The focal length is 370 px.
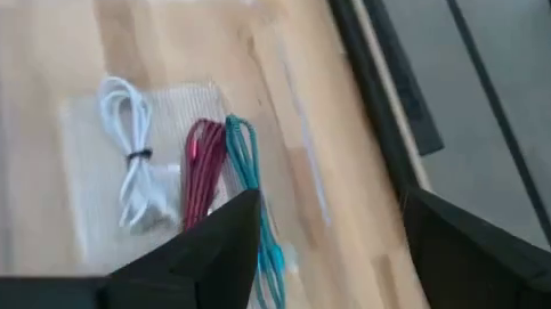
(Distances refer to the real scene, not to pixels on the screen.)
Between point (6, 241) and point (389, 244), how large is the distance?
0.292 meters

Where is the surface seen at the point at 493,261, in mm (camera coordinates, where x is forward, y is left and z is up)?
(63, -38, -19)

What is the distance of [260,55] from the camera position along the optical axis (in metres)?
0.344

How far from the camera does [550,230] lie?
5.421 ft

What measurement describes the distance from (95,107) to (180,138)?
6.5 centimetres

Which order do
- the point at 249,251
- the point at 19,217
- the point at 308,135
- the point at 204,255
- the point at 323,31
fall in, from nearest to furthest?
the point at 204,255
the point at 249,251
the point at 19,217
the point at 308,135
the point at 323,31

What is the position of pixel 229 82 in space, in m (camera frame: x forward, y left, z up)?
(0.326, 0.040, 0.063)

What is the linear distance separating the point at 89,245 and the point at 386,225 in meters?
0.244

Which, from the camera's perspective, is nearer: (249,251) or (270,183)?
(249,251)

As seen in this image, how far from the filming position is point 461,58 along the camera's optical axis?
174.1 cm

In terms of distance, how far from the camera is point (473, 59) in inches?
69.82

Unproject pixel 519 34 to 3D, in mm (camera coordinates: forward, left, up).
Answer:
(1967, -1375, 674)

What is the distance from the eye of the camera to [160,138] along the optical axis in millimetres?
293

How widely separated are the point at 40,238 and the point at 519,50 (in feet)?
7.653

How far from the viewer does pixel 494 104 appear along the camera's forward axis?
173.9cm

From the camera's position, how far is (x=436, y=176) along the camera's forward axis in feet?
4.903

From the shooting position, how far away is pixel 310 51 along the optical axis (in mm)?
365

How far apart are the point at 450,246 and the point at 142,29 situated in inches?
11.92

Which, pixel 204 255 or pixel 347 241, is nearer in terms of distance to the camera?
pixel 204 255

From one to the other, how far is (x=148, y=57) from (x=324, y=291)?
0.240 metres

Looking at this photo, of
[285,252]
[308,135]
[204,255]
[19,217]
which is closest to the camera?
[204,255]

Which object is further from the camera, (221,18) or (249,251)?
(221,18)

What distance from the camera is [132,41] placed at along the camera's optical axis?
1.001 feet
